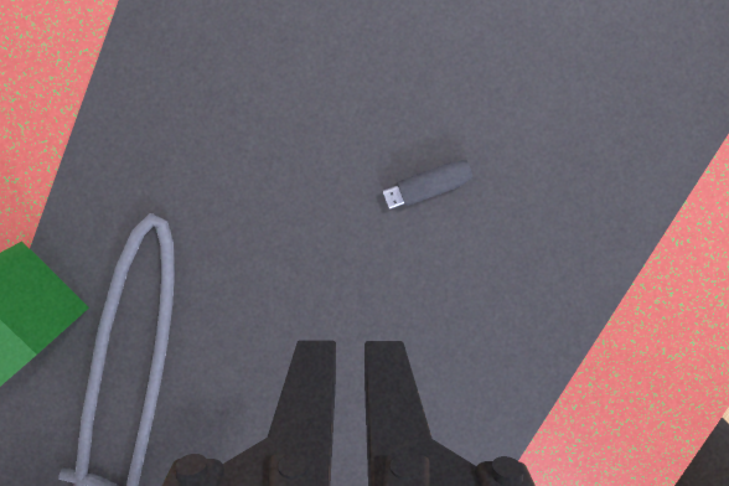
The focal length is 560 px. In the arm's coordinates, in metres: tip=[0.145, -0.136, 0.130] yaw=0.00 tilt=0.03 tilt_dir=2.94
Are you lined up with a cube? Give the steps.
Cube: pixel (5, 320)
Where the gripper would land: (359, 218)
Error right in the image ≈ -0.131 m
Error up in the image ≈ -0.031 m
Image right, in the arm's axes = (cos(yaw), sin(yaw)) = (cos(0.00), sin(0.00)) = (1.000, 0.000)
Image up, in the arm's axes = (-sin(yaw), cos(yaw)) = (0.000, 1.000)
Move = error right · image right + error up · image up = -0.131 · (1.000, 0.000) + (-0.031) · (0.000, 1.000) = (-0.131, -0.031) m
Goal = tip + move = (0.145, -0.136) + (-0.131, -0.031) = (0.014, -0.167) m
Distance to move = √((-0.131)² + (-0.031)²) = 0.135 m
Lined up (within 0.02 m)? 0.135 ≥ 0.02, so no
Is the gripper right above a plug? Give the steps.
Plug: pixel (428, 184)
Where the gripper would land: (359, 218)
Error right in the image ≈ 0.028 m
Error up in the image ≈ 0.017 m
Image right, in the arm's axes = (cos(yaw), sin(yaw)) = (cos(0.00), sin(0.00)) = (1.000, 0.000)
Image up, in the arm's axes = (-sin(yaw), cos(yaw)) = (0.000, 1.000)
Move = error right · image right + error up · image up = 0.028 · (1.000, 0.000) + 0.017 · (0.000, 1.000) = (0.028, 0.017) m
Goal = tip + move = (0.145, -0.136) + (0.028, 0.017) = (0.173, -0.119) m
Distance to move = √(0.028² + 0.017²) = 0.033 m
Lined up (within 0.02 m)? 0.033 ≥ 0.02, so no
